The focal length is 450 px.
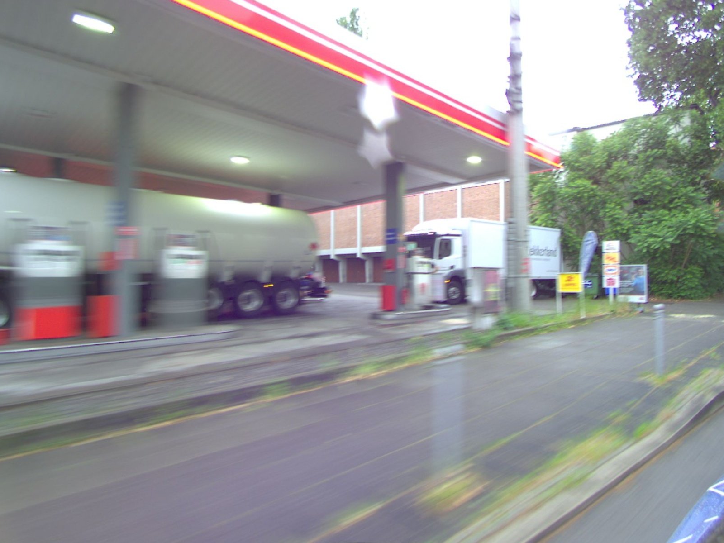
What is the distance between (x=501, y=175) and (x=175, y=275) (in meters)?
10.9

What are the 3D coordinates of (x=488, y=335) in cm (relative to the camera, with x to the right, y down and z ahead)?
(230, 113, 824)

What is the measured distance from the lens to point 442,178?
51.6ft

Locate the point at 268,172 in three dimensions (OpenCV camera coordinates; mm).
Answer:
(-3243, -3277, 15462)

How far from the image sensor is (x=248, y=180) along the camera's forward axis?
16.7m

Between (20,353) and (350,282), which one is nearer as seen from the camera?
(20,353)

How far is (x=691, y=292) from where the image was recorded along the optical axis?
67.7 feet

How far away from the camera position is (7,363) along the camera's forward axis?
6.73 m

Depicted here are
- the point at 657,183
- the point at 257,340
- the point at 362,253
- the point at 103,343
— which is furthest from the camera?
the point at 362,253

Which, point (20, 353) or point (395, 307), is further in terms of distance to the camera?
point (395, 307)

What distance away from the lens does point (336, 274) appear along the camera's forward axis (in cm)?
4556

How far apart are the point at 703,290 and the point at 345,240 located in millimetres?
28069

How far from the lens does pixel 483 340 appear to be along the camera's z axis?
8.16m

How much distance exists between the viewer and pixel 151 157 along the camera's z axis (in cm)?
1364

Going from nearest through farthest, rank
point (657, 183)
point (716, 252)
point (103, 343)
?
point (103, 343)
point (716, 252)
point (657, 183)

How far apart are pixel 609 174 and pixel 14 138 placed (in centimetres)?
2503

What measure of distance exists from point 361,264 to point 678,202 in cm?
2679

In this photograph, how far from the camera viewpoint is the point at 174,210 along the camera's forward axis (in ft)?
37.9

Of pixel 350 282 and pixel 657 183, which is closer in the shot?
pixel 657 183

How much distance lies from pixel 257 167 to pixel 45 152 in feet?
19.5

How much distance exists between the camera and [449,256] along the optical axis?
1850 centimetres

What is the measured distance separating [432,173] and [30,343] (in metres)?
11.7

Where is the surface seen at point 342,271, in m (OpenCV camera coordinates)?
(-1.95, 0.01, 44.09)
